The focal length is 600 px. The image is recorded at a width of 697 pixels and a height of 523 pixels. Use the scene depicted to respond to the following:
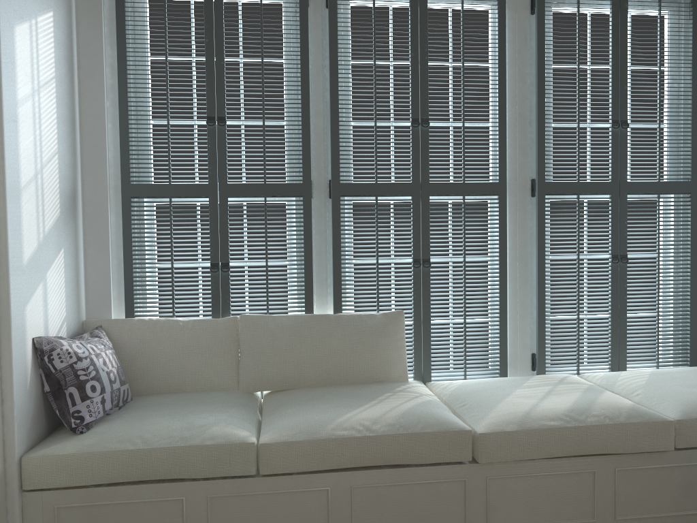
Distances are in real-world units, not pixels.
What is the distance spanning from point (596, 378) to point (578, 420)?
75cm

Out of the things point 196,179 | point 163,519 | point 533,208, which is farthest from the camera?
point 533,208

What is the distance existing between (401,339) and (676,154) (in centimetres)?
175

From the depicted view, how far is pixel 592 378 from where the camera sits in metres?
2.94

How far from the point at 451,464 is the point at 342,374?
699mm

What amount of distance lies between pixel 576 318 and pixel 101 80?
2537 millimetres

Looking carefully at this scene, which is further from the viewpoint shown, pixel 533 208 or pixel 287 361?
pixel 533 208

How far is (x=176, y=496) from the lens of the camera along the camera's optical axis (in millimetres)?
2081

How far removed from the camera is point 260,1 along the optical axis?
2.77 metres

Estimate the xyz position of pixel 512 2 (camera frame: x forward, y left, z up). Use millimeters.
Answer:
(2985, -813, 1281)

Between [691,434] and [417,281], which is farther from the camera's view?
[417,281]

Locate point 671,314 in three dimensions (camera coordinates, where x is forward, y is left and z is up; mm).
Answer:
(3099, -1658, -274)

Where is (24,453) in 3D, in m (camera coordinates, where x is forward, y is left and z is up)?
(2.05, 1.10, -0.65)

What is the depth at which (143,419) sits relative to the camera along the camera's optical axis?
2280 mm

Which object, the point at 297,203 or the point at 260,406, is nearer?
the point at 260,406

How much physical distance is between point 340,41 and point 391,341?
4.76 ft

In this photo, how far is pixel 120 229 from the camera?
2.79 meters

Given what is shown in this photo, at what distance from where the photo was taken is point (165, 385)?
2644 millimetres

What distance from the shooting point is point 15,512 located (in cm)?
199

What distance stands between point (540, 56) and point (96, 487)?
2.67 m

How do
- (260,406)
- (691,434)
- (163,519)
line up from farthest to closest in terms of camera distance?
(260,406) > (691,434) > (163,519)

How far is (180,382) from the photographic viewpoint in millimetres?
2651

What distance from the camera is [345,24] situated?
2898 millimetres
